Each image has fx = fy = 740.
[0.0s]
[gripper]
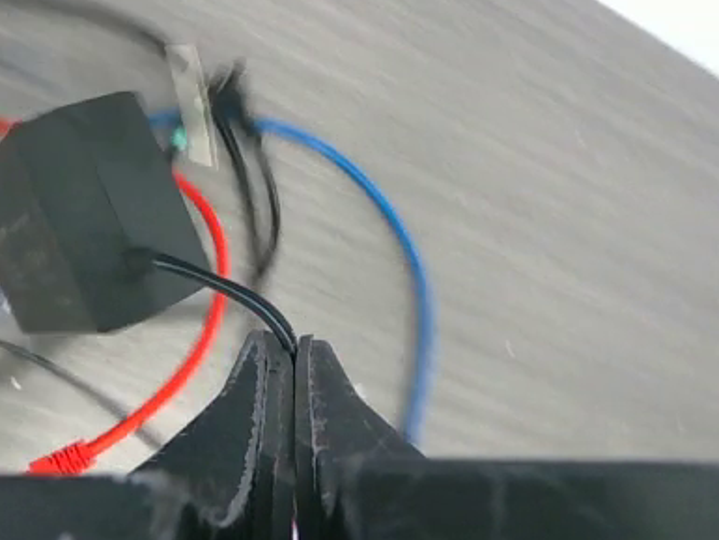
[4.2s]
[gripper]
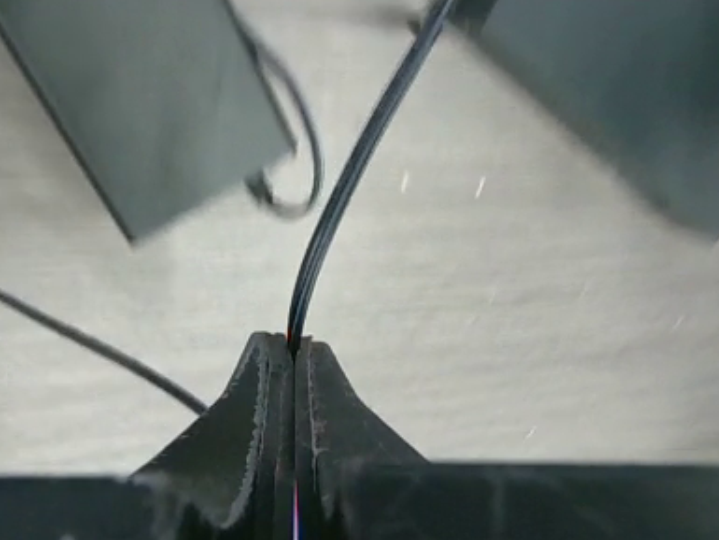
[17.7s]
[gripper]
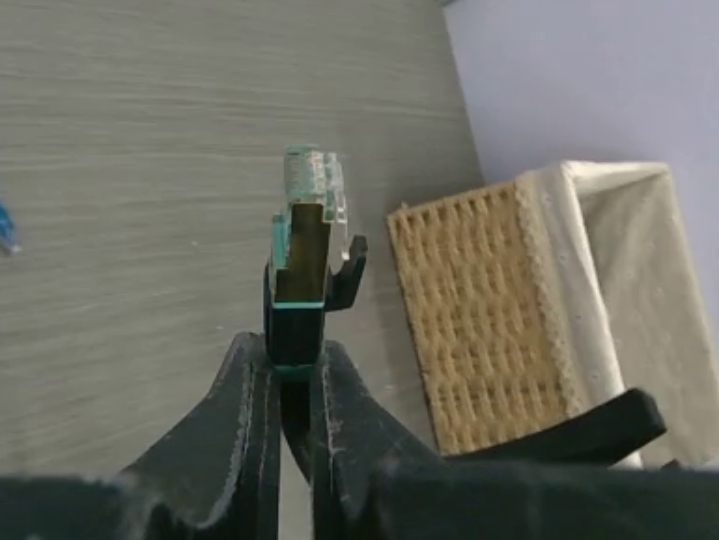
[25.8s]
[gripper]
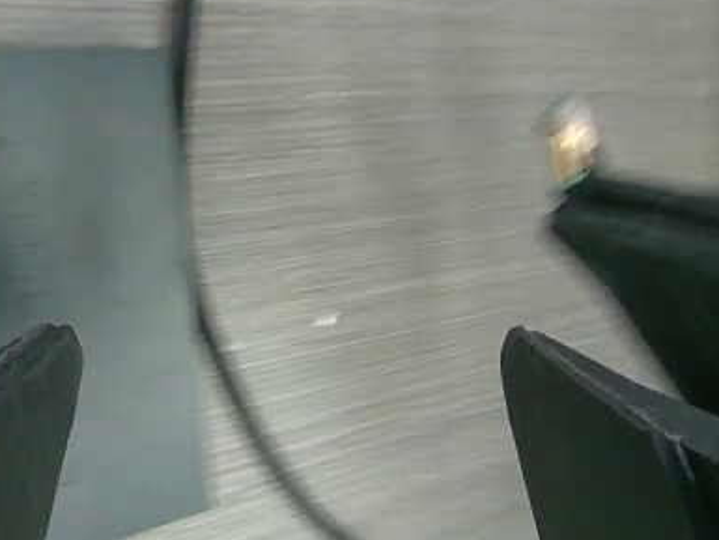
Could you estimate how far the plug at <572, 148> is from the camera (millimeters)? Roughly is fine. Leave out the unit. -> 209
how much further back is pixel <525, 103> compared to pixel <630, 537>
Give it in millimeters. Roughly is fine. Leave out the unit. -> 255
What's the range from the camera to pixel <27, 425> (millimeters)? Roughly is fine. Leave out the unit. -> 119
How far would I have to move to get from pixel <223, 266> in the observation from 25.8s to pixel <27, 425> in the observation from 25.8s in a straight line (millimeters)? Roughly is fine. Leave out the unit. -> 157
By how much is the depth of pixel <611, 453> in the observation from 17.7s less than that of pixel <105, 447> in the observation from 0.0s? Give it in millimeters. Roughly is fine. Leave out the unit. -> 67
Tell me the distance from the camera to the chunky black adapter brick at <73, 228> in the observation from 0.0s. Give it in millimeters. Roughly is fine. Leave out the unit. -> 251
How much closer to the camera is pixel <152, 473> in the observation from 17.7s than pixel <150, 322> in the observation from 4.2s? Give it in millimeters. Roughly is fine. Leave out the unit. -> 173
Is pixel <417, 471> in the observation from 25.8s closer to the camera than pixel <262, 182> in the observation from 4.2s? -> No
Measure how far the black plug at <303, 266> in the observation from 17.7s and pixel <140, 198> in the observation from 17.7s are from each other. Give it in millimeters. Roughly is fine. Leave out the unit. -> 412
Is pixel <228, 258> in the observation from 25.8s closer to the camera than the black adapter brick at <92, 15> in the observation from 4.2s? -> No
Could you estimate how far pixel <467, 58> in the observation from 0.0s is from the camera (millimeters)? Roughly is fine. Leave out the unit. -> 494
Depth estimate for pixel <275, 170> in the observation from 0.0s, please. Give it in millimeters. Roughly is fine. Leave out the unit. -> 433
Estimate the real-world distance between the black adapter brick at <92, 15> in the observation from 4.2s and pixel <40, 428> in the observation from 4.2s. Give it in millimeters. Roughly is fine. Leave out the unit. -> 142
